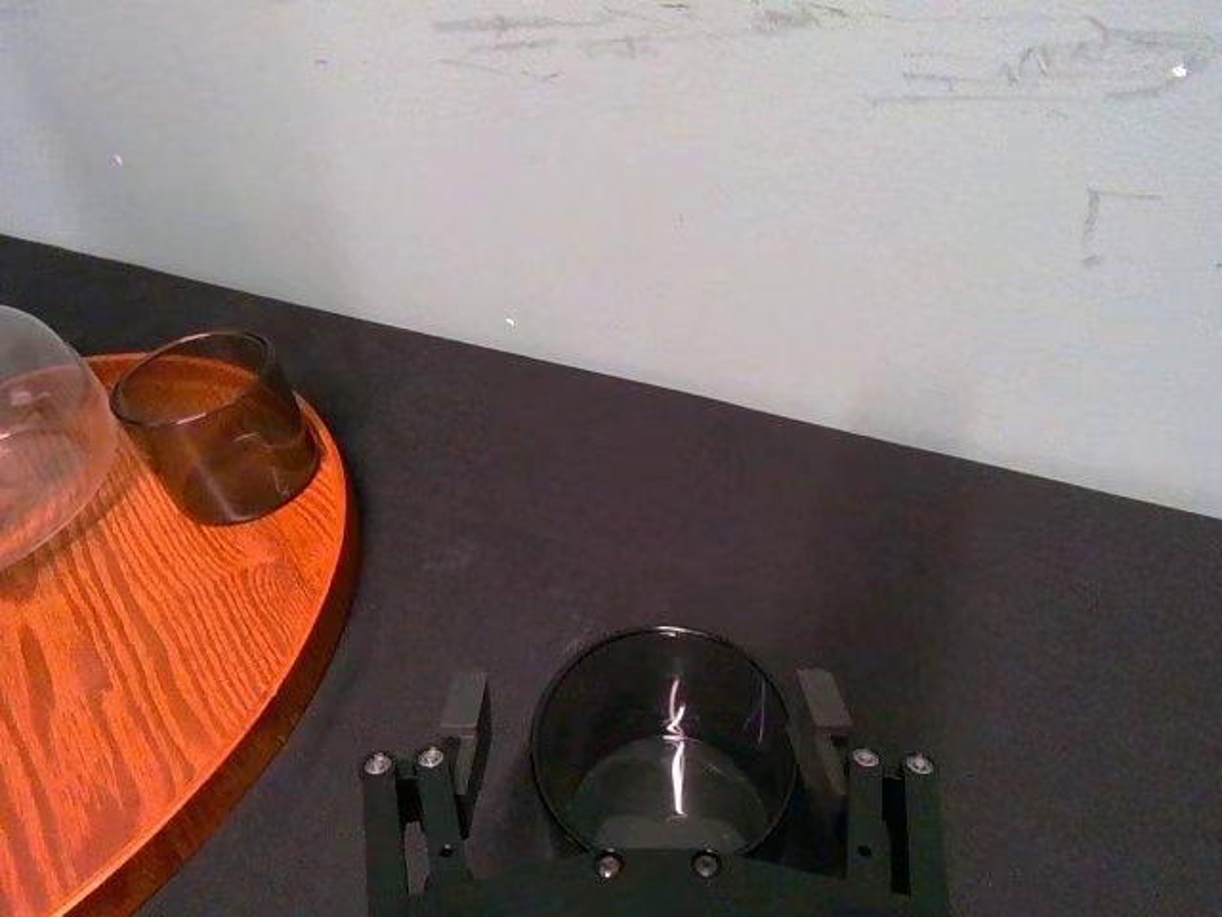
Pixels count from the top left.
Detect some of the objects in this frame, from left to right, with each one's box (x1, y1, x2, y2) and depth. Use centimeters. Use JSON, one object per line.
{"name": "round wooden board", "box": [0, 403, 357, 917], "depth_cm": 27.5}
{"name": "clear glass bowl", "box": [0, 306, 116, 569], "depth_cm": 31.4}
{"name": "brown glass cup", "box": [111, 331, 321, 525], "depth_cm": 29.3}

